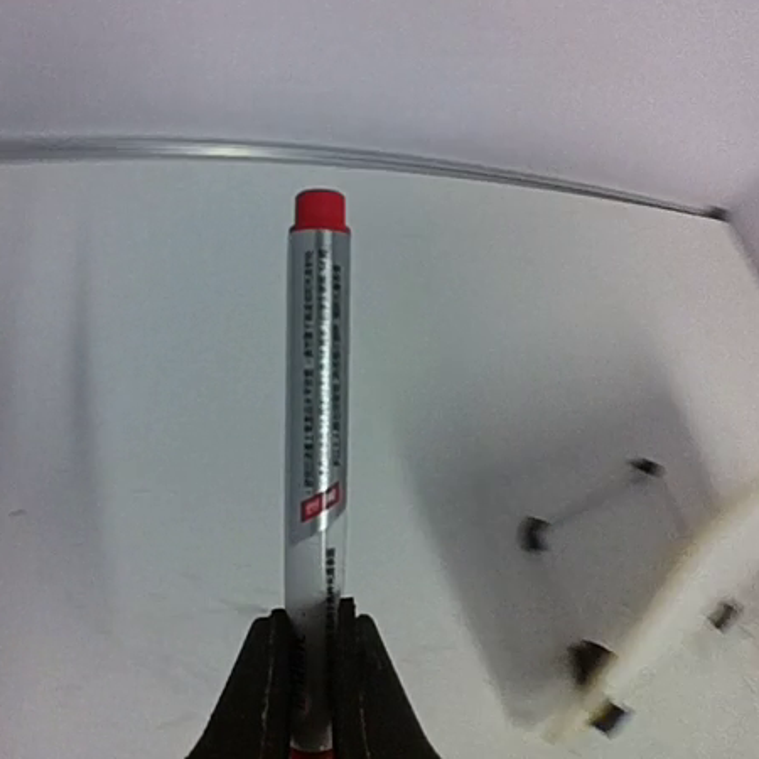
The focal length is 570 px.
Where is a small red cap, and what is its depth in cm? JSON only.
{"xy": [319, 206], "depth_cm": 10.4}
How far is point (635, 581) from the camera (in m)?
0.402
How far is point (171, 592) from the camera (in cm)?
31.1
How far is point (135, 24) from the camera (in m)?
0.392
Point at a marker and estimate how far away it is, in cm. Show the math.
Pixel: (319, 243)
Edge pixels: (285, 472), (346, 472)
Size in the image = 346 - 285 = 61 px
Actual size ~ 1.1 cm
Depth = focal length * actual size / size in the image = 570 * 1.1 / 61 = 10.3 cm
